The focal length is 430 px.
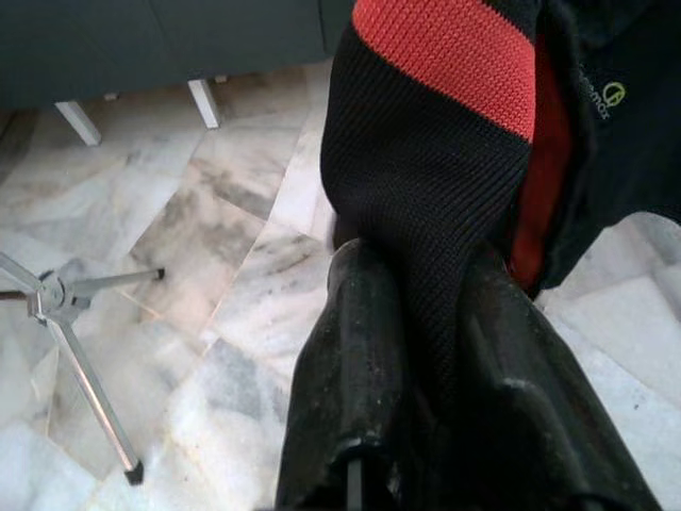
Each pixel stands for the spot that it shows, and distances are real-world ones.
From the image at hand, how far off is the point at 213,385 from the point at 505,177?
90.5 centimetres

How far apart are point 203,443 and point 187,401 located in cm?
9.3

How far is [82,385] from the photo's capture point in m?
0.716

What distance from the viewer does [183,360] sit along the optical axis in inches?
36.07

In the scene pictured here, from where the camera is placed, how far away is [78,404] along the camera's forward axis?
88.8 centimetres

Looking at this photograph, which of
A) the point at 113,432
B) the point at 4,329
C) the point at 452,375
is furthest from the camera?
the point at 4,329

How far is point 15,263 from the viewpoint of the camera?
2.047 ft

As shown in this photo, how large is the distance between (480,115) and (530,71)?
0.011m

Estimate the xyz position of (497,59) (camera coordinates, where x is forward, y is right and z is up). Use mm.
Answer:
(69, 25, 31)

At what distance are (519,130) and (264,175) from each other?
1.175 metres

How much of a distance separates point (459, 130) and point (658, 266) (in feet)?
3.683

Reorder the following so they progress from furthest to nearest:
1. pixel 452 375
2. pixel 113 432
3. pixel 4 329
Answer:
pixel 4 329 → pixel 113 432 → pixel 452 375

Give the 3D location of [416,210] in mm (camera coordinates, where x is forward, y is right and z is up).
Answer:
(70, 12, 7)

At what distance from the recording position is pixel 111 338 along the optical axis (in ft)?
3.164

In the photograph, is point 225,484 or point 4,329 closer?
point 225,484

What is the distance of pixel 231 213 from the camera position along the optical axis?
1138 millimetres

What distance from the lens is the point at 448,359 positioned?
0.207ft

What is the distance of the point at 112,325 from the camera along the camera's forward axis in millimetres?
982

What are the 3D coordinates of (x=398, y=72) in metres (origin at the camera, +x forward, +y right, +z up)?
(0.071, 0.010, 0.030)

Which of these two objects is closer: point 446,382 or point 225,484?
point 446,382

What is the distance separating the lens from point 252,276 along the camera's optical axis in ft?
3.339

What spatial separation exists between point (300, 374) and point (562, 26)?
0.076 metres

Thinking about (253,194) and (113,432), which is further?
(253,194)
